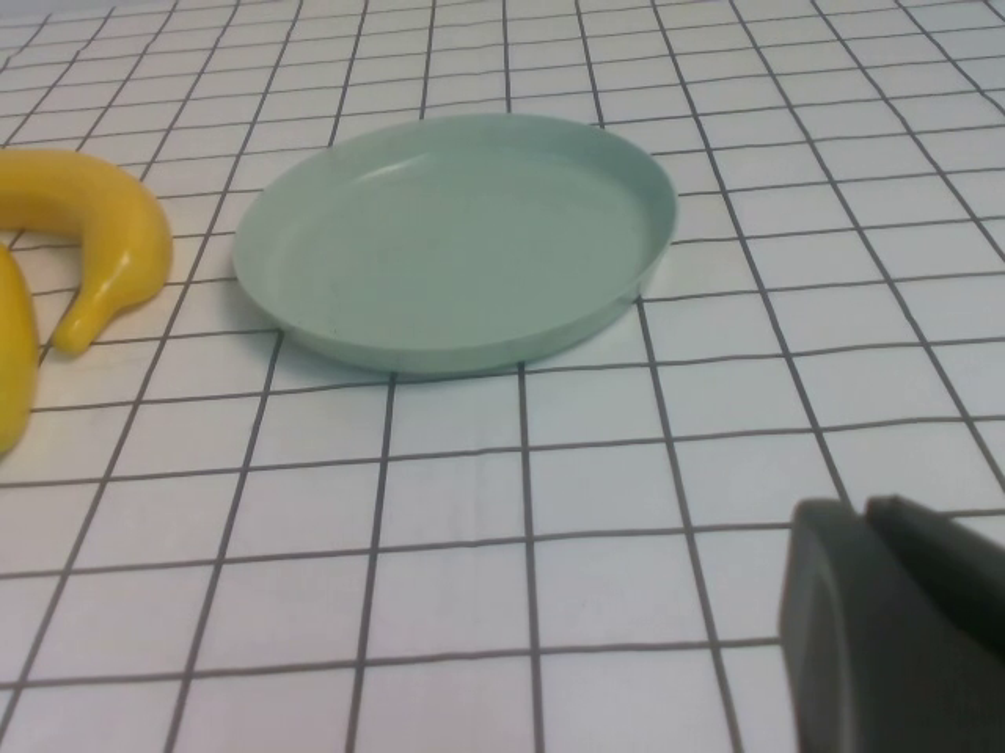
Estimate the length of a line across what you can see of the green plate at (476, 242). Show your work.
Real span ≈ 18.3 cm
Edge pixels: (236, 267), (675, 223)
Span in the image = √((675 - 236)² + (267 - 223)²) = 441 px
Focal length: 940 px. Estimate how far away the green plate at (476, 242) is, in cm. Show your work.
Depth = focal length × real span / span in the image = 940 × 18.3 / 441 = 39.0 cm
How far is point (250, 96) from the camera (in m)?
0.584
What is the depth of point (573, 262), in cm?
39.6
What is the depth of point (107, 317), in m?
0.376
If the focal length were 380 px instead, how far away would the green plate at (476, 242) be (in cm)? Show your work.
Depth = focal length × real span / span in the image = 380 × 18.3 / 441 = 15.8 cm
